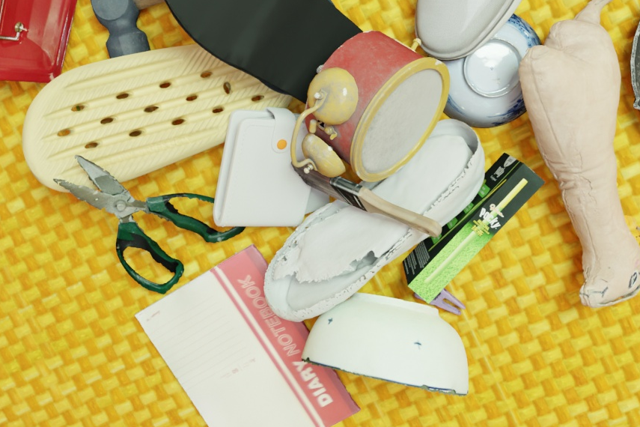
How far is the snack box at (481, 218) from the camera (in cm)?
64.1
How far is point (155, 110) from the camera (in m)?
0.623
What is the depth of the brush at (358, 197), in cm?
60.4
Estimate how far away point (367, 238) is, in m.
0.608
